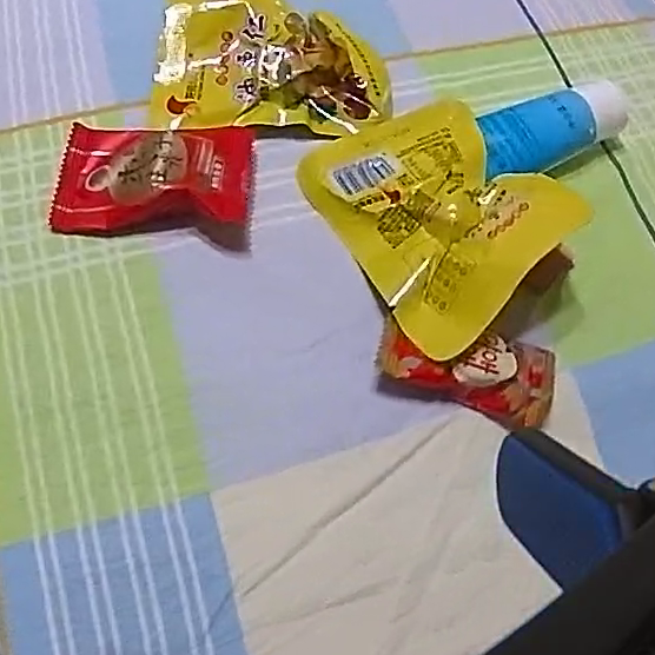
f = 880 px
1. Please report the distance between the lens and the red candy packet @ (123, 179).
0.345 m
2. Calculate the distance from the red candy packet @ (123, 179) to the yellow snack packet @ (443, 243).
0.127 m
3. Check the length of the red candy packet @ (123, 179).
0.078 m
